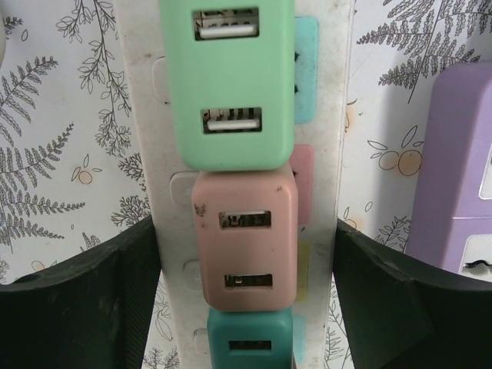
Question: The gripper is over the white power strip and must go to the teal plug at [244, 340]. Which way across the image should it move, left or right?
Answer: right

Question: Drawing a vertical divider line midway between the white power strip and the teal plug, which side of it is the teal plug on, left or right?
Answer: right

